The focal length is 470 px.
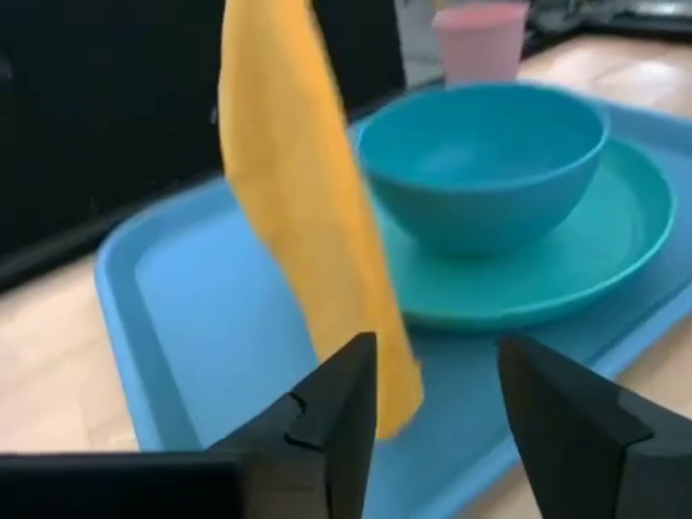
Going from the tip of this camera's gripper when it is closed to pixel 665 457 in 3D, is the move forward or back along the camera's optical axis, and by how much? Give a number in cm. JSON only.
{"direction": "back", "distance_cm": 6.0}

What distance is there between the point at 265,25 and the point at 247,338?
0.19m

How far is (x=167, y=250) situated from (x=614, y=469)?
40.2 cm

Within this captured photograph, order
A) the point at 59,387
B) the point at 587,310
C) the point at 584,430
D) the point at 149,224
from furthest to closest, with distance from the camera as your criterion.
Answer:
the point at 149,224, the point at 59,387, the point at 587,310, the point at 584,430

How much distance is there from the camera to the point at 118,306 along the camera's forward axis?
0.33m

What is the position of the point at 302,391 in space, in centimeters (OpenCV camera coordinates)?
(-0.7, 2.1, 7.6)

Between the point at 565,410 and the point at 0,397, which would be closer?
the point at 565,410

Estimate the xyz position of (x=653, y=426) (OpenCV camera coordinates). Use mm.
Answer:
(41, 22, 58)

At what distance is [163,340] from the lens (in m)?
0.32

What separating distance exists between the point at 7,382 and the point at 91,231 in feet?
0.51

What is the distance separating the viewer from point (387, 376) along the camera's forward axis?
6.16 inches

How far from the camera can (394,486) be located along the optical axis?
0.679 feet

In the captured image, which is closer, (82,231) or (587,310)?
(587,310)

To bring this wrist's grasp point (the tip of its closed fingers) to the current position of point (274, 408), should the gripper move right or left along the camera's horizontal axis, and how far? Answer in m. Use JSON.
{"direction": "left", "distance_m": 0.031}

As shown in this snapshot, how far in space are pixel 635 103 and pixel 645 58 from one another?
146mm

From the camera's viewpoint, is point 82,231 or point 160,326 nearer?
point 160,326

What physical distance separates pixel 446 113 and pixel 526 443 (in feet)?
1.00

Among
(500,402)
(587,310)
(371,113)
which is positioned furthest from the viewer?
(371,113)

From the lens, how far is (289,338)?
296 mm

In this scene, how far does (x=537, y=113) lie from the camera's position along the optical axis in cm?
32.6

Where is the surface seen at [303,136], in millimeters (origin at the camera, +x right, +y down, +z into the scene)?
(-15, -44, 170)

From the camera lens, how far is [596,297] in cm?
23.2

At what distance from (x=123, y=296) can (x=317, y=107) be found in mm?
247

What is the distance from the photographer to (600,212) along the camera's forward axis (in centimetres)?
30.8

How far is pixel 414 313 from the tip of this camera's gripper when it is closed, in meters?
0.14

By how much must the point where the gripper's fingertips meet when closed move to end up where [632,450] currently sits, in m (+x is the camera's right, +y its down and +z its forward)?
(0.014, 0.003, -0.055)

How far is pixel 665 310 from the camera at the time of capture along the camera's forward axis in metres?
0.22
